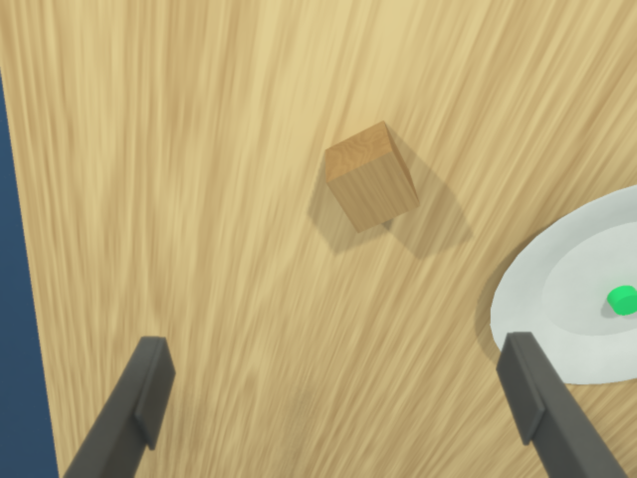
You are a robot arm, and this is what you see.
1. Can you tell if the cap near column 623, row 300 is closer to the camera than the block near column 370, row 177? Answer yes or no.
No
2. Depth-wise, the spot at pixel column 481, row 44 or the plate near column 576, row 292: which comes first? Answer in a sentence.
From the camera's viewpoint, the closer of the spot at pixel column 481, row 44 and the plate near column 576, row 292 is the spot at pixel column 481, row 44.
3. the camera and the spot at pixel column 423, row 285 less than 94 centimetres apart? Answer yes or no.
Yes
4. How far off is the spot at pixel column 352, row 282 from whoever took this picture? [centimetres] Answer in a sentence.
The distance between the lens and the spot at pixel column 352, row 282 is 39.4 centimetres.
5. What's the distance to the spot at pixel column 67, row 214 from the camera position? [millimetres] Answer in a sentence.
The spot at pixel column 67, row 214 has a depth from the camera of 353 millimetres.
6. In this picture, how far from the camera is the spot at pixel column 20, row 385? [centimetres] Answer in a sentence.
The estimated depth of the spot at pixel column 20, row 385 from the camera is 181.8 centimetres.
